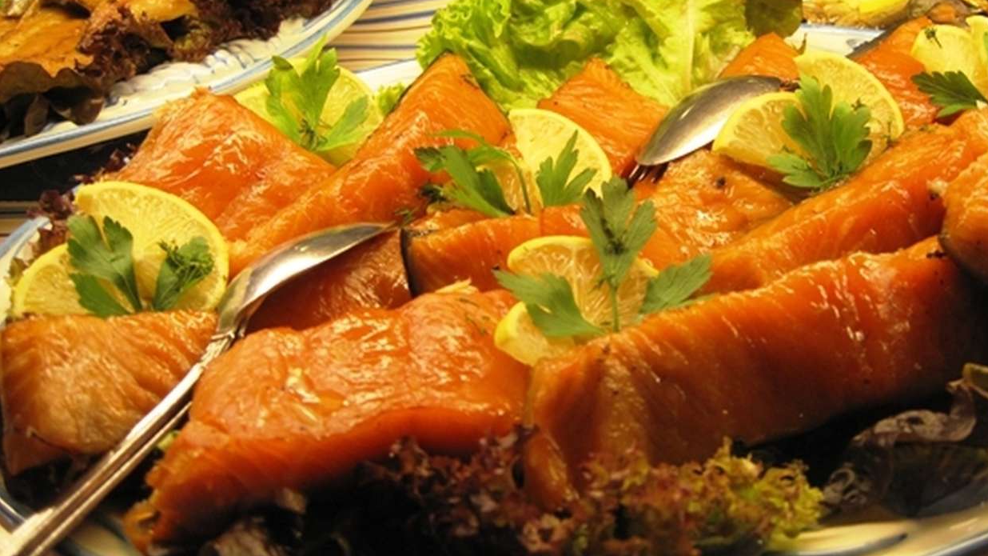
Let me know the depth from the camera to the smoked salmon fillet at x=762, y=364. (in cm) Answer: about 51.3 centimetres
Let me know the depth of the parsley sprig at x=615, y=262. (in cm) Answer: about 52.6 centimetres
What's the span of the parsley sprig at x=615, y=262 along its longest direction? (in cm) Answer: about 6.4 centimetres
